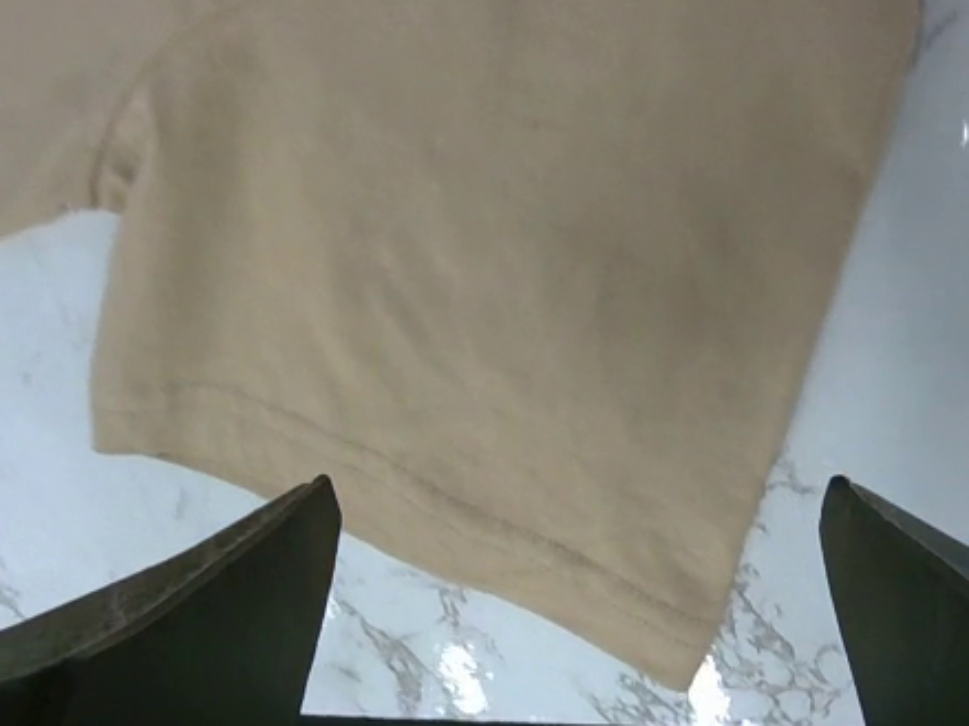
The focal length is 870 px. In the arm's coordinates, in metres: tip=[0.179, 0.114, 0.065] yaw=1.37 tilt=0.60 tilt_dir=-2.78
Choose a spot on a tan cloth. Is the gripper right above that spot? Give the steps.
Tan cloth: pixel (486, 146)
Spot straight below the gripper: (659, 390)
Gap right in the picture ≈ -0.039 m
Gap up in the picture ≈ 0.053 m
Picture right, in the arm's axes = (cos(yaw), sin(yaw)) = (cos(1.37), sin(1.37)) = (0.199, 0.980)
Picture up, in the arm's axes = (-sin(yaw), cos(yaw)) = (-0.980, 0.199)
Move = gap right * picture right + gap up * picture up = -0.039 * (0.199, 0.980) + 0.053 * (-0.980, 0.199) = (-0.060, -0.028) m
Goal = tip + move = (0.179, 0.114) + (-0.060, -0.028) = (0.119, 0.086) m
Distance to move = sqrt((-0.060)^2 + (-0.028)^2) = 0.066 m
Lined up (within 0.02 m)? 0.066 >= 0.02, so no
